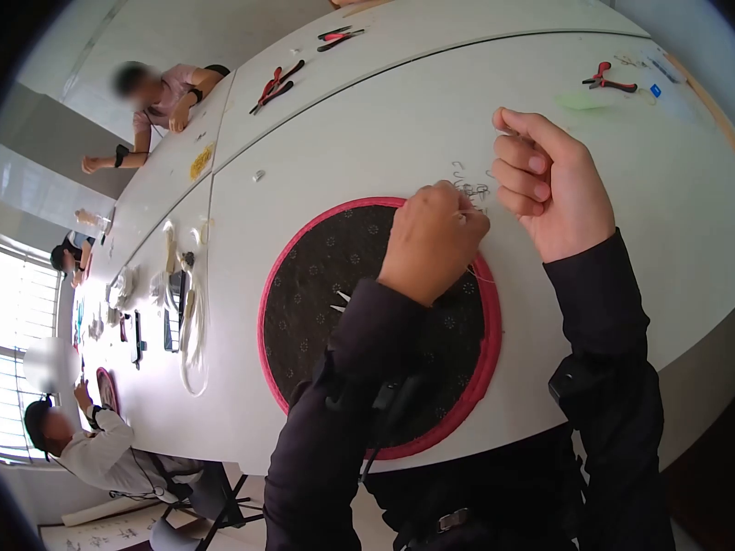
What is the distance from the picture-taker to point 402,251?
0.689ft

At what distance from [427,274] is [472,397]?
5.46 inches

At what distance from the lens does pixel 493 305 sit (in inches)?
10.07

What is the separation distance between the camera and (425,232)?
0.21m

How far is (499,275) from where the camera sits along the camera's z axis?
0.26 meters

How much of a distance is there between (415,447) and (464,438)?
0.05m

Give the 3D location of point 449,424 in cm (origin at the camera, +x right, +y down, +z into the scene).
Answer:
(7.9, 14.6, 24.1)

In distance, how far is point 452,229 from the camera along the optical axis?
209mm

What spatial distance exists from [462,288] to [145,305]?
2.451 feet

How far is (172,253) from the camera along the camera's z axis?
0.53 m

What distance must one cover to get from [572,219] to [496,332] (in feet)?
0.47

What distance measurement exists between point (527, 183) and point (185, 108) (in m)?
1.11

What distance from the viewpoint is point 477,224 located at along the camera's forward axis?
228mm

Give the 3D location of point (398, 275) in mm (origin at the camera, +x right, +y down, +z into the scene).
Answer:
(22, 0, 200)

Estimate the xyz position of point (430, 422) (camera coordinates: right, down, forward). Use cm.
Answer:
(6.1, 14.6, 24.9)

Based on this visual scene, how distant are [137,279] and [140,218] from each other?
0.23 m

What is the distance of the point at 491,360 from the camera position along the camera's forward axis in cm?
24.4

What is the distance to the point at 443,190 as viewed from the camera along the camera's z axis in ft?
0.73

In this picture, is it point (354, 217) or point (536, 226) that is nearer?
point (536, 226)
